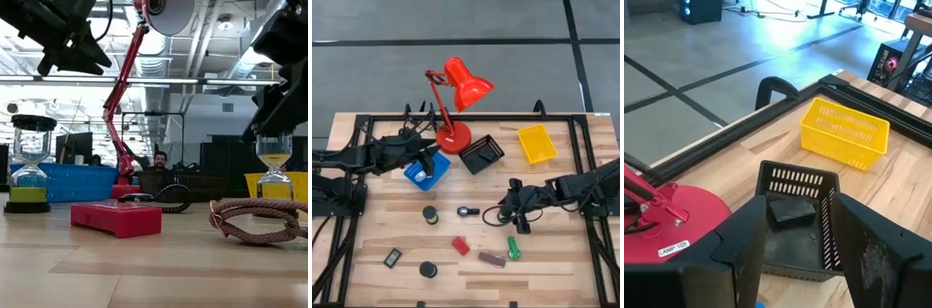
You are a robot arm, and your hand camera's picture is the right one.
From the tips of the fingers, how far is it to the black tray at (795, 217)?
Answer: Approx. 27.7 centimetres.
